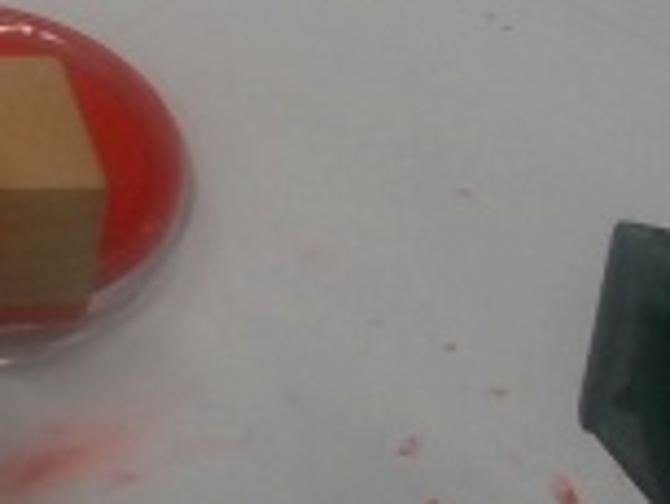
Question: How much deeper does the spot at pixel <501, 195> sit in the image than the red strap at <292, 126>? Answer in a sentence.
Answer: I can't spot any red strap.

Question: Give the depth of the block relative to the camera. Tell me briefly.
Answer: About 11.5cm.

Question: I'd like to know the distance between the spot at pixel <107, 85> and the spot at pixel <348, 449>. Tell me briefly.
Answer: Close to 8.0cm.

